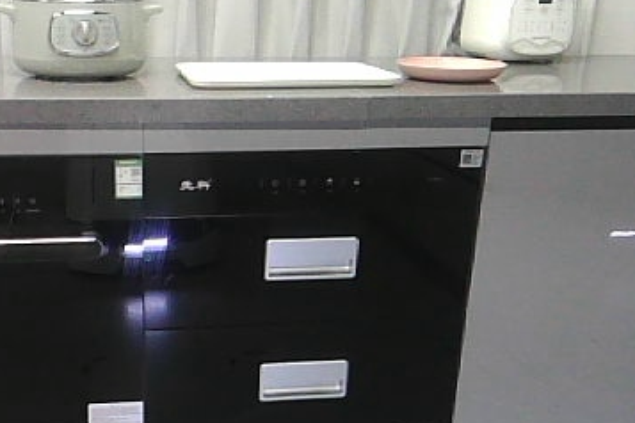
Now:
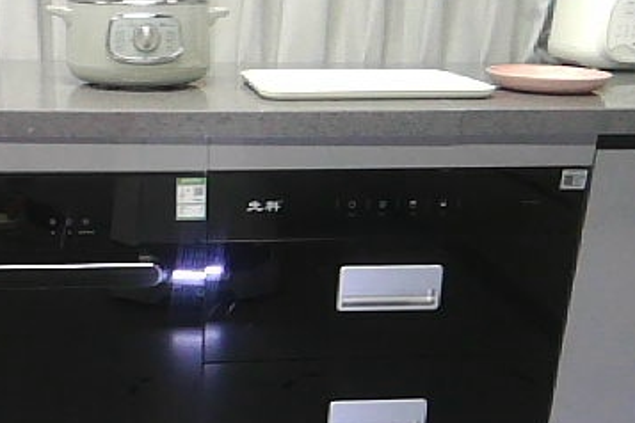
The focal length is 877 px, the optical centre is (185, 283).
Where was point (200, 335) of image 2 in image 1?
[140, 304]
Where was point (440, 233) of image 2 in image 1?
[356, 207]
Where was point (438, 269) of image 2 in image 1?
[354, 241]
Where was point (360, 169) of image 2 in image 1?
[281, 151]
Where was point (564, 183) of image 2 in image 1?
[463, 162]
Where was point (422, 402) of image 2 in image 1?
[343, 363]
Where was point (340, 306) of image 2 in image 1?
[267, 276]
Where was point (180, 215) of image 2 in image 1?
[119, 194]
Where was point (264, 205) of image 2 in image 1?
[195, 184]
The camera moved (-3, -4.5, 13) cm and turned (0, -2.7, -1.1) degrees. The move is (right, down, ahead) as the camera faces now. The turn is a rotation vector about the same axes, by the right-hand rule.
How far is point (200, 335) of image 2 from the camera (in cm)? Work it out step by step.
Same point in image 1: (140, 304)
Lens distortion: small
Without the rotation = (140, 304) rotated by (0, 2.7, 1.1) degrees = (181, 304)
Parallax in y = 304 - 335 = -31 px
Pixels from centre = 304 - 283 = 21 px
Depth = (focal length * move down - pixels from centre * move ahead) / parallax = (877 * (-4.5) - 21 * 13) / (-31) = (-3946.5 - 273) / (-31) = -4219.5 / (-31) = 136.1 cm
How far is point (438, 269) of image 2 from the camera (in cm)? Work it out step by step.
Same point in image 1: (354, 241)
Lens distortion: small
Without the rotation = (354, 241) rotated by (0, 2.7, 1.1) degrees = (398, 244)
Parallax in x = 398 - 438 = -40 px
Pixels from centre = 398 - 185 = 213 px
Depth = (focal length * move right - pixels from centre * move ahead) / parallax = (877 * (-3) - 213 * 13) / (-40) = (-2631 - 2769) / (-40) = -5400 / (-40) = 135.0 cm
